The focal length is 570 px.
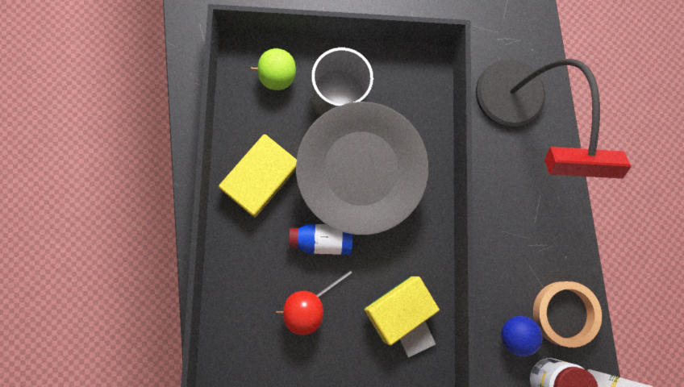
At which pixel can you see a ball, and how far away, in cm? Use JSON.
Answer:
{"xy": [521, 336], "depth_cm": 82.8}

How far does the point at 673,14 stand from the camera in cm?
199.5

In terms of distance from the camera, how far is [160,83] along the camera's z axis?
1.813 m

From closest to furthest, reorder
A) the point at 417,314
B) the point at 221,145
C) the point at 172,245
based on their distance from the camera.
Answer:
1. the point at 417,314
2. the point at 221,145
3. the point at 172,245

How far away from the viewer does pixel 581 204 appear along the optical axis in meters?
0.927

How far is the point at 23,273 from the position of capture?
5.532ft

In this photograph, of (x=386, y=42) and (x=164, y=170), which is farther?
(x=164, y=170)

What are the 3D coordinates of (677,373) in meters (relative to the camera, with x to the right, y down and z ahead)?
(1.046, 0.562, 1.786)

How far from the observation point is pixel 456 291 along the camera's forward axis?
87.1 cm

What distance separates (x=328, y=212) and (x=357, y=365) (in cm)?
23.5

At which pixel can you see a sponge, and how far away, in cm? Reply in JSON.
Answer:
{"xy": [401, 310], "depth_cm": 82.7}

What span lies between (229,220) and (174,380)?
0.992 meters

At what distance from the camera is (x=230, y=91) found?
91.0cm

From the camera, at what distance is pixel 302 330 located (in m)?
0.808

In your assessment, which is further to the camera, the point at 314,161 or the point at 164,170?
the point at 164,170

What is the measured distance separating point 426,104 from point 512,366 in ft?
1.416

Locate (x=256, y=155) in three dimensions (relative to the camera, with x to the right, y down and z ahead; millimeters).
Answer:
(-128, -58, 860)

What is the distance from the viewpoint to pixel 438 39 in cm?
93.8

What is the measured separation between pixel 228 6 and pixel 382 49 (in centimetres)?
25.5

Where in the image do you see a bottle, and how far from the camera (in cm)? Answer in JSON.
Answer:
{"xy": [320, 239], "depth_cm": 83.8}
